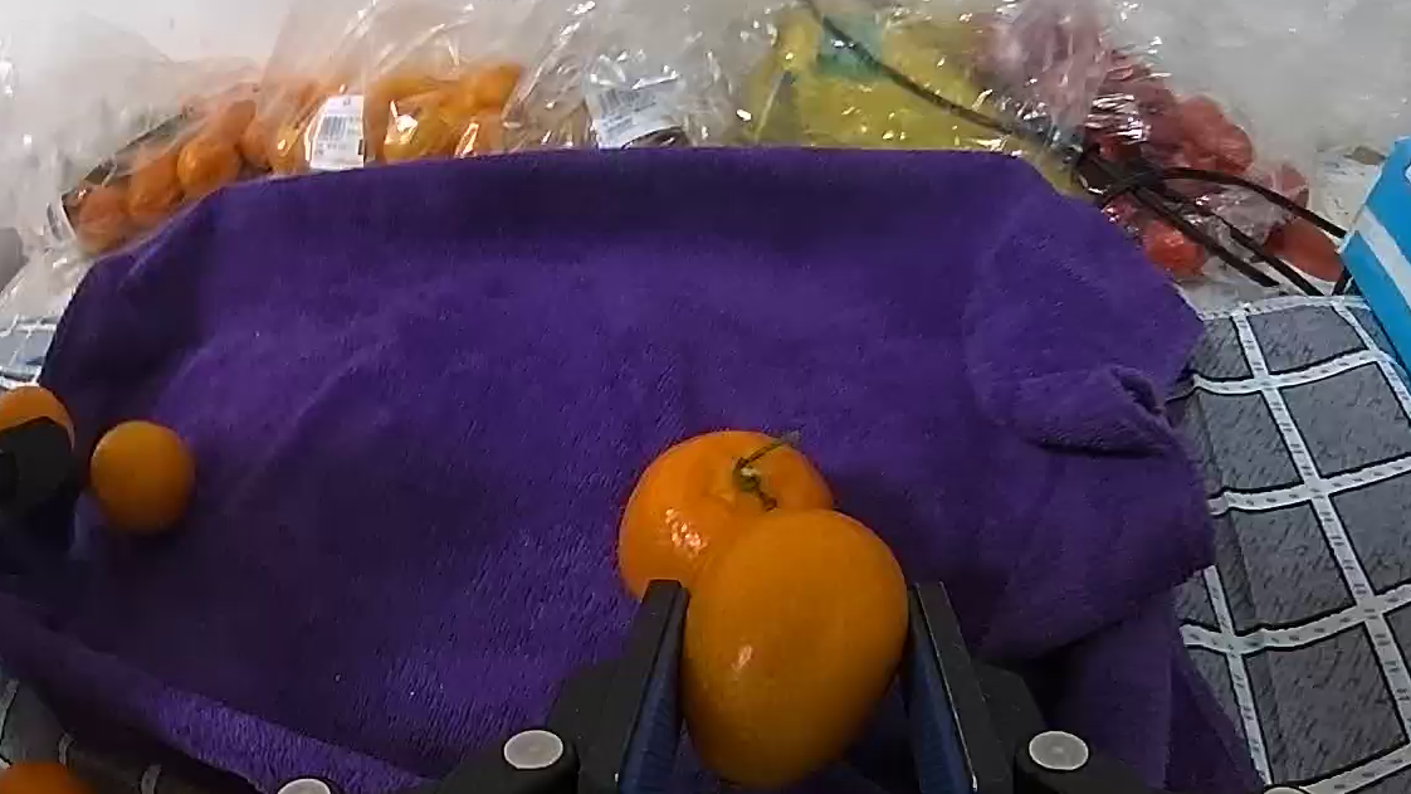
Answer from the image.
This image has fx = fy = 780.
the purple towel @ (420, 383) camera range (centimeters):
21.4
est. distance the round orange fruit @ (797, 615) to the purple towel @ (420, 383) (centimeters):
16.3
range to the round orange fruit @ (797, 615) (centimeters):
10.1
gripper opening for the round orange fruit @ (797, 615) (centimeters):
3.0
